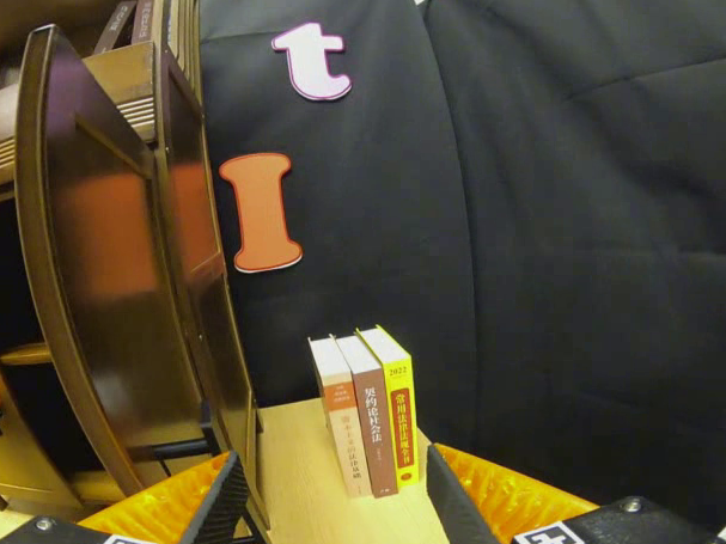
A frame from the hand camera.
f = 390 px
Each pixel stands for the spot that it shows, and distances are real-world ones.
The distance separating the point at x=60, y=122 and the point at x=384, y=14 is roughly 119.0 cm.
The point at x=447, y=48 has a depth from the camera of 95.7 cm.
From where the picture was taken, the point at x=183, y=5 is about 44.5 cm away.
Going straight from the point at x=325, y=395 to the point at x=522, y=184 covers 74.4 cm.
